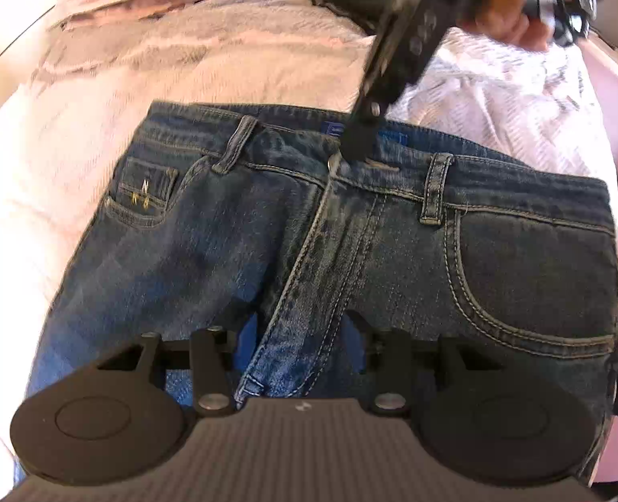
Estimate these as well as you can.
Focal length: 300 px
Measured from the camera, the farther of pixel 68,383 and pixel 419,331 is pixel 419,331.
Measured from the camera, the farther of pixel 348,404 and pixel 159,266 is pixel 159,266.
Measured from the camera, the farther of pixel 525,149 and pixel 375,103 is pixel 525,149.
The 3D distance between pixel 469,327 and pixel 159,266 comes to 18 centimeters.
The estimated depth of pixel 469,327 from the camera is 13 centimeters.
